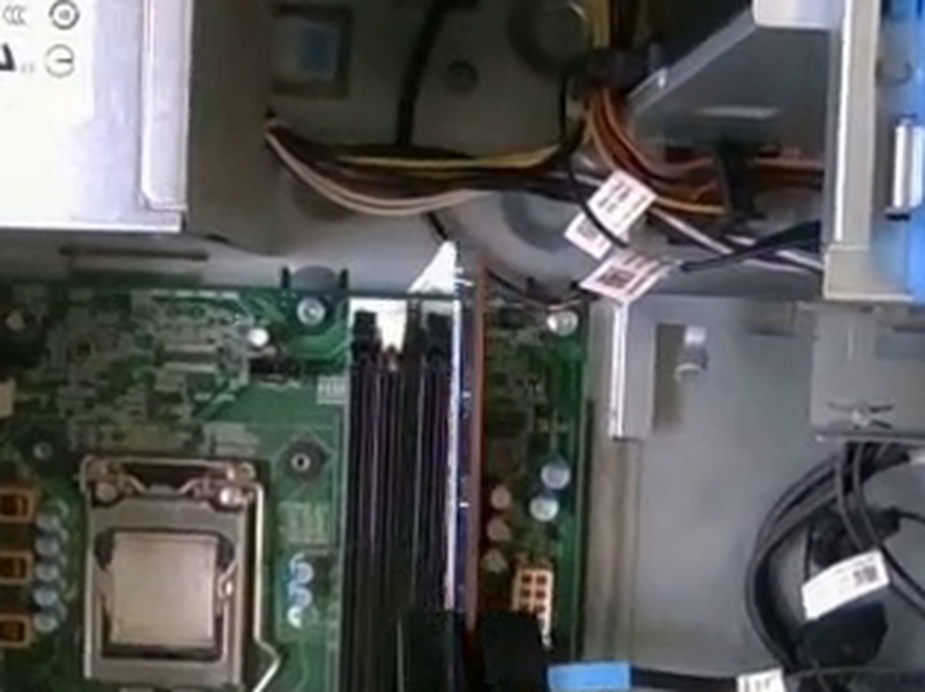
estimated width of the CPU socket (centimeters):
4.8
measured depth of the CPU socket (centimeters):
33.6
